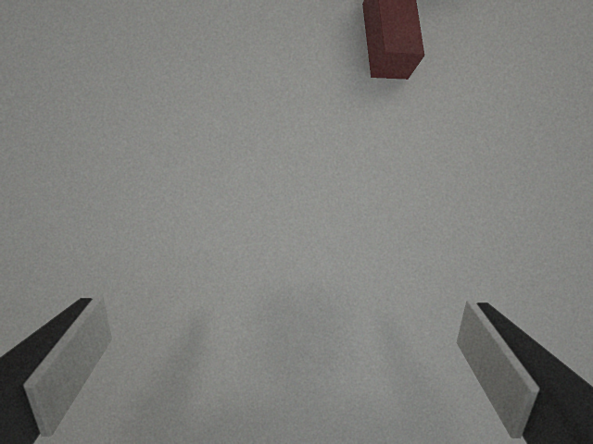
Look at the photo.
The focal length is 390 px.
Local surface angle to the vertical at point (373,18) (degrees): 0 deg
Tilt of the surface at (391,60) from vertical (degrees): 0 deg
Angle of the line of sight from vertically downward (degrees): 17 deg
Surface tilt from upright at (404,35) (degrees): 90 deg
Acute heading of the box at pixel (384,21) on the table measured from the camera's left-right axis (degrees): 87 deg
